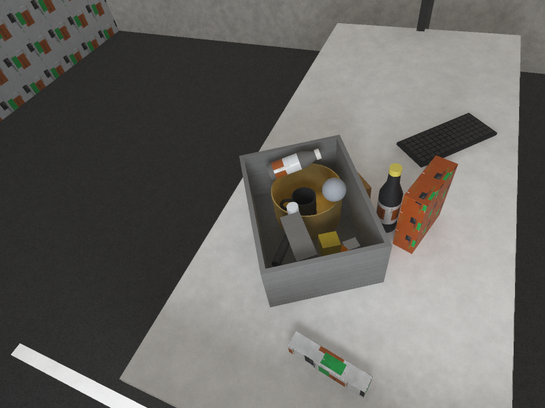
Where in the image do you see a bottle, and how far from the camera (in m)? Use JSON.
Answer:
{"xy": [390, 198], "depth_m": 0.942}

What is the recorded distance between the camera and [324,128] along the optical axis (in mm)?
1370

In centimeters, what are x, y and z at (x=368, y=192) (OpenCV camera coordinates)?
(28.1, -3.3, 108.0)

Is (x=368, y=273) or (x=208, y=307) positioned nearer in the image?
(x=368, y=273)

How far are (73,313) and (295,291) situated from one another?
145.7cm

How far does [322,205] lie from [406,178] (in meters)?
0.285

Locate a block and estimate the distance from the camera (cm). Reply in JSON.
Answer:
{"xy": [329, 243], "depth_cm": 90.1}

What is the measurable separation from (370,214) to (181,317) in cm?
54.7

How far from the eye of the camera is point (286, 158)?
1.041 metres

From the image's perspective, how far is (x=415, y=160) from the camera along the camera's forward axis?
3.946ft

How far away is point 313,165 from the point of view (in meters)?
1.097

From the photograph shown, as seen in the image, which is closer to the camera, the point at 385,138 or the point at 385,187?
the point at 385,187

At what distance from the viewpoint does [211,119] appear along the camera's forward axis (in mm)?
2751

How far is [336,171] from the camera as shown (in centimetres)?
117.8

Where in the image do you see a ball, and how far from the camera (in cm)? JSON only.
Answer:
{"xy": [334, 190], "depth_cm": 95.2}

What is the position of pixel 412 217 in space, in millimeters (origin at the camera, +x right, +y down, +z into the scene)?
(340, 34, 900)

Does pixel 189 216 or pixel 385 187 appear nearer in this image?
pixel 385 187

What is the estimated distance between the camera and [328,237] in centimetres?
91.6

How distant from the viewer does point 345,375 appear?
781 millimetres

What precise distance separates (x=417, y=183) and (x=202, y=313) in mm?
629
